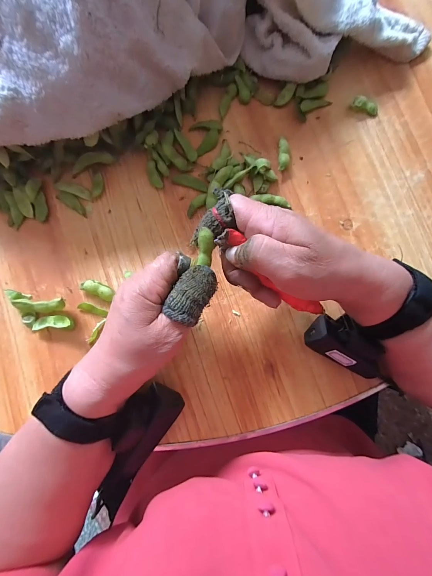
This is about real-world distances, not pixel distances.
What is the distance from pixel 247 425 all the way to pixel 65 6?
0.377 m

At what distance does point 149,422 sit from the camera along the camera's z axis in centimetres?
21.9

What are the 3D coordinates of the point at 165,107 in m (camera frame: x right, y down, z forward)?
(-0.054, -0.192, 0.280)

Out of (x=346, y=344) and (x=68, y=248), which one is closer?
(x=346, y=344)

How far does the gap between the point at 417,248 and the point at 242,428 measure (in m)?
0.275

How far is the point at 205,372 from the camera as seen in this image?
0.269m

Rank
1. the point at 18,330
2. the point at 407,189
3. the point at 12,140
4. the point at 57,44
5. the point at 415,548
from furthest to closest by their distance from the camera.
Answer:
the point at 407,189, the point at 18,330, the point at 12,140, the point at 57,44, the point at 415,548

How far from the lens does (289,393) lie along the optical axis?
0.269 m

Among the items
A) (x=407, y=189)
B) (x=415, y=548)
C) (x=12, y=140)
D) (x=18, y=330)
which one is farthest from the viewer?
(x=407, y=189)

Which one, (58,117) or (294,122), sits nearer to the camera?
(58,117)

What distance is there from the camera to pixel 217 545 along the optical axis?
166mm

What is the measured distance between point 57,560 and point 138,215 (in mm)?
313

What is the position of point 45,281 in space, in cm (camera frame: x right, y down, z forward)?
(-17.5, -0.7, 27.1)

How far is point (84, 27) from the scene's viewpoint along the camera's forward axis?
0.637 feet

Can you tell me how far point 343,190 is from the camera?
0.298 meters

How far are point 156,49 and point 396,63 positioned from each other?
29.5cm

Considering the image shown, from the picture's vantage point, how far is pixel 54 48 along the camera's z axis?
0.199 metres

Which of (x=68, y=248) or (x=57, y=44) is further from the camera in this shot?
(x=68, y=248)

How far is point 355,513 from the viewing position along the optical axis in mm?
170

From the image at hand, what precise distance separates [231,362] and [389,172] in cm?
28.3

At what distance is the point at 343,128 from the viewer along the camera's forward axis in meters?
0.309

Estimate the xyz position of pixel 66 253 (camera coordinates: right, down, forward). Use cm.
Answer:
(-15.6, -3.6, 27.4)

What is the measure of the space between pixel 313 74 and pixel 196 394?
0.365 metres
